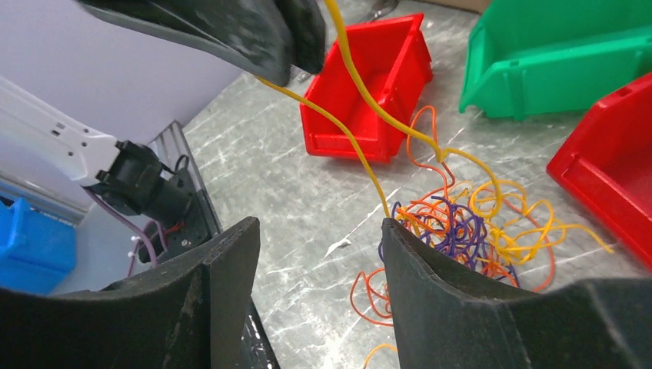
How far is the green bin at 553,61 from me, looking through this camera (cm)? Answer in JSON.

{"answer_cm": 27.3}

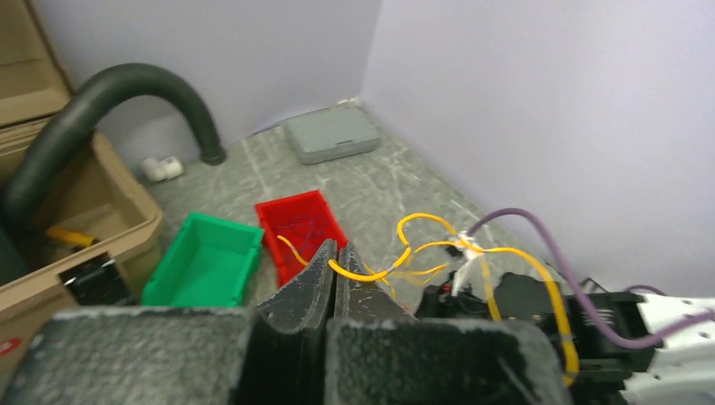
How far is point 696,108 from me, looking through this camera (cm)? Answer in JSON.

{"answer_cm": 52.0}

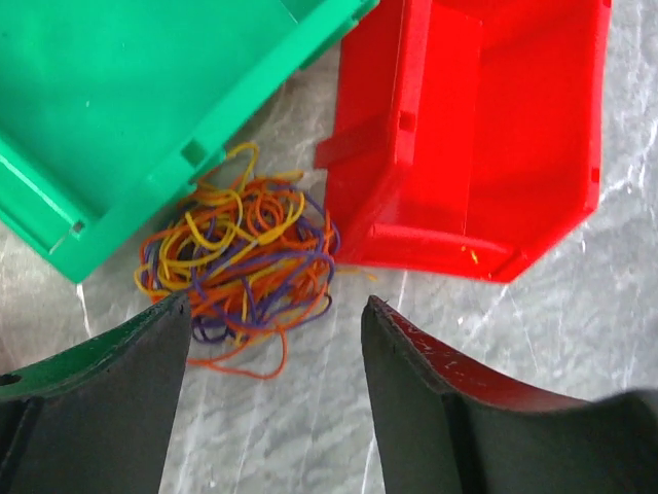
How far is the red bin at 487,135 from me, looking through this camera (cm)? Answer in JSON.

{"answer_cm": 28.0}

